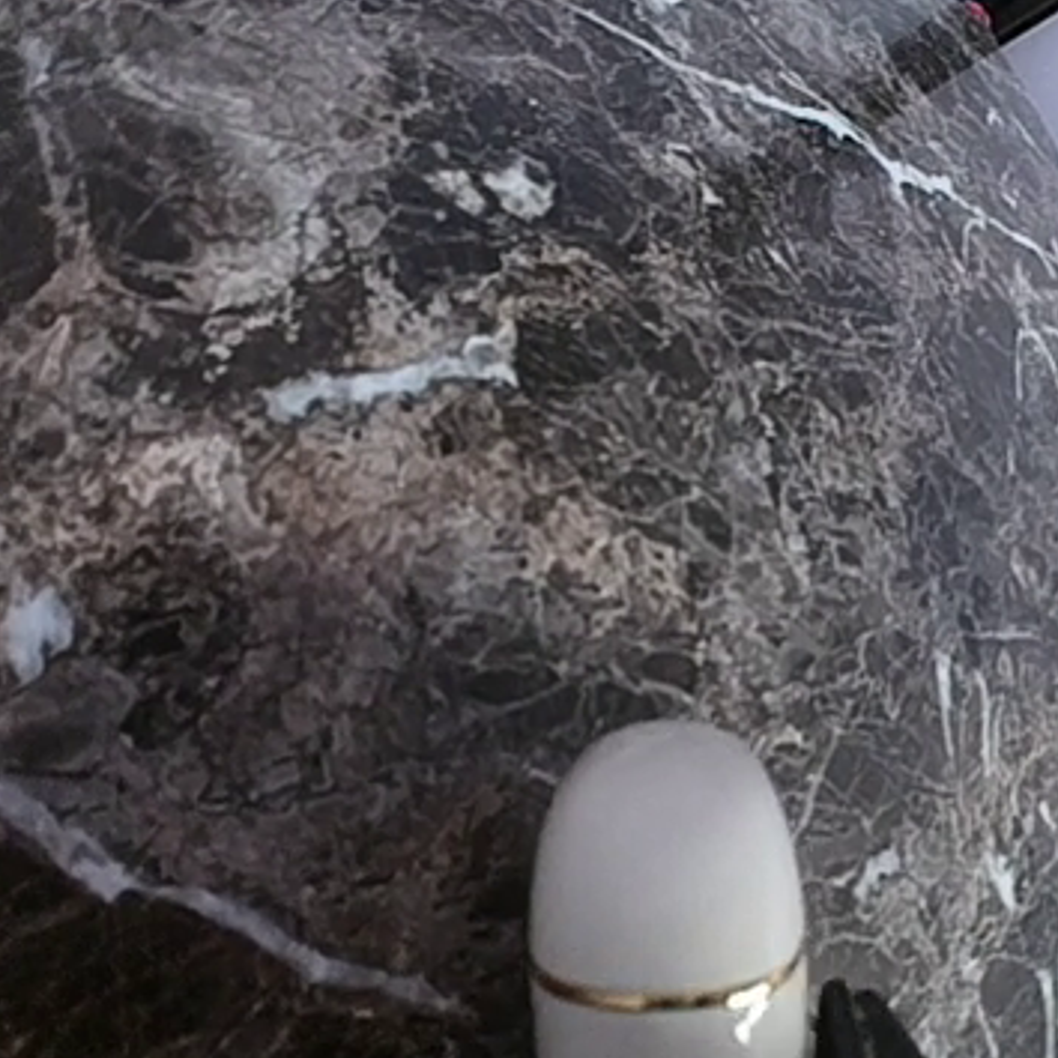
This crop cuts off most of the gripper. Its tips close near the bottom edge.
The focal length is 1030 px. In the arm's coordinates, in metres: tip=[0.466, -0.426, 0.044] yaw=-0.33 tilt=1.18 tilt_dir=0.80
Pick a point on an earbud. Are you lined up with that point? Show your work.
Earbud: pixel (667, 889)
Going straight down, the gripper lands at: (690, 1040)
Gap right in the picture ~ -0.025 m
Gap up in the picture ~ 0.011 m
Picture right, in the arm's axes = (cos(yaw), sin(yaw)) = (cos(-0.33), sin(-0.33)) = (0.946, -0.324)
Picture up, in the arm's axes = (-sin(yaw), cos(yaw)) = (0.324, 0.946)
Move = gap right * picture right + gap up * picture up = -0.025 * (0.946, -0.324) + 0.011 * (0.324, 0.946) = (-0.020, 0.019) m
New position = tip + move = (0.466, -0.426) + (-0.020, 0.019) = (0.446, -0.407) m
Length of the move = sqrt((-0.020)**2 + 0.019**2) = 0.028 m
Lined up (within 0.02 m)? 0.028 >= 0.02, so no
